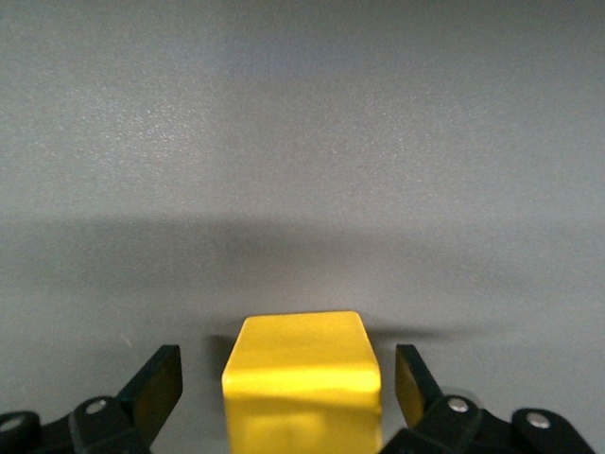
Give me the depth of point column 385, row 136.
Approx. 15.4 cm.

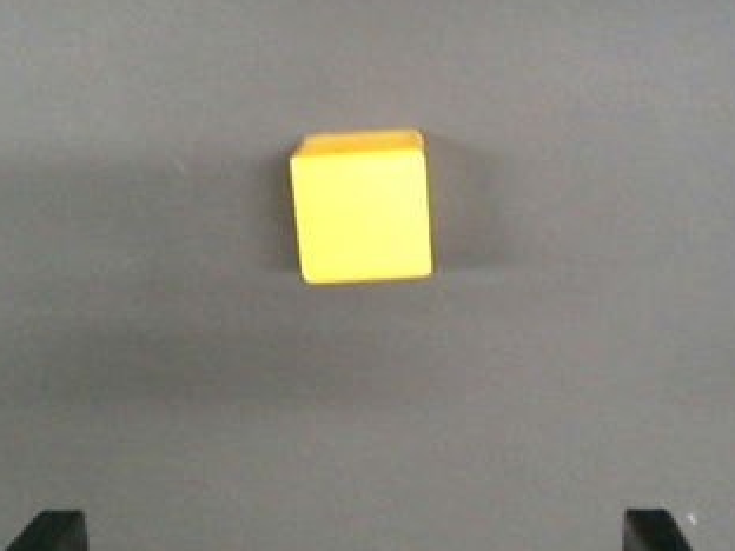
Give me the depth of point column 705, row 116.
Approx. 38.3 cm.

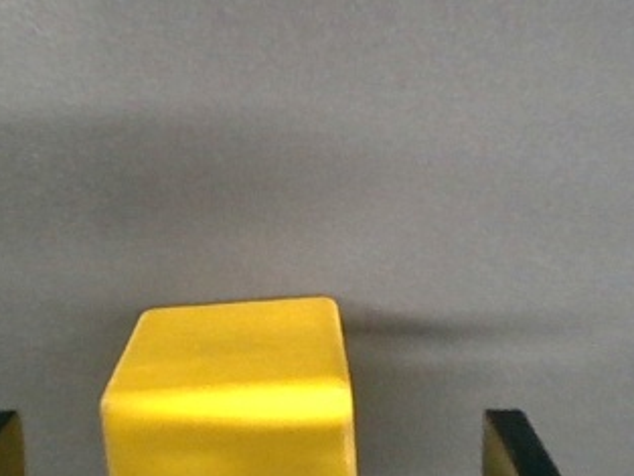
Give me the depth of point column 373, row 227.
Approx. 20.1 cm.

